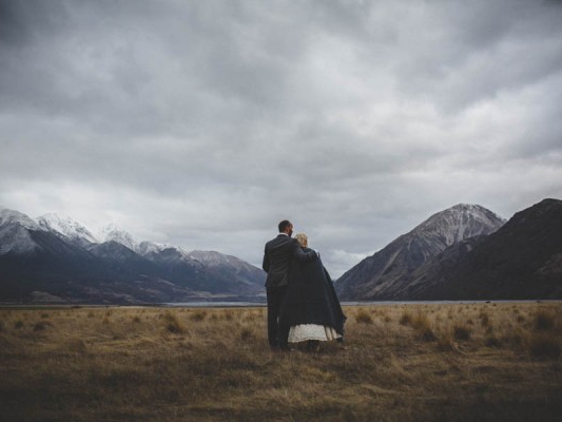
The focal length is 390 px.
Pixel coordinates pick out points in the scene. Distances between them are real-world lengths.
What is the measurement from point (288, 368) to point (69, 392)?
324cm

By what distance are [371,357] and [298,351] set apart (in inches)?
58.3

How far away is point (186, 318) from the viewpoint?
18.2m

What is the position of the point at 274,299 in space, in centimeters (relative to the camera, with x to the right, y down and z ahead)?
(-14, 205, 905)

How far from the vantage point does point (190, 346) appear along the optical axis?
9373mm

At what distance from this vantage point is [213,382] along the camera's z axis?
19.0 feet

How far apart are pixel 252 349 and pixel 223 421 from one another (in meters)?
4.65

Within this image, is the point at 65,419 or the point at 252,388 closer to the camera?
the point at 65,419

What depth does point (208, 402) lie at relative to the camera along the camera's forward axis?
4.91 meters

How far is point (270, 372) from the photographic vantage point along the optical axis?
254 inches

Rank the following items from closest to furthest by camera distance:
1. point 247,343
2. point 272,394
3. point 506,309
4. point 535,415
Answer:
point 535,415 < point 272,394 < point 247,343 < point 506,309

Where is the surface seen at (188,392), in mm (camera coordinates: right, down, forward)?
(-1235, 2435, 5238)

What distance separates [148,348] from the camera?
9197 millimetres

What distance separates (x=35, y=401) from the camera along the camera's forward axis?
4842 mm

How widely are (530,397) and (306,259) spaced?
4.88 metres

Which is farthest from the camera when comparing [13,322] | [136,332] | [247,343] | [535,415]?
[13,322]

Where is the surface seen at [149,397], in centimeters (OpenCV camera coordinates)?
(-171, 243, 512)

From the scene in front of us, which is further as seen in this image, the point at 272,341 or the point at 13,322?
the point at 13,322

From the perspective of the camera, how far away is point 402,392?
514 centimetres

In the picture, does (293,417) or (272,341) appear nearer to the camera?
(293,417)

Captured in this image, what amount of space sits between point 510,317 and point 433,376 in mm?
12393

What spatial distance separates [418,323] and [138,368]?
8.47 metres

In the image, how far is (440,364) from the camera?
6797 millimetres
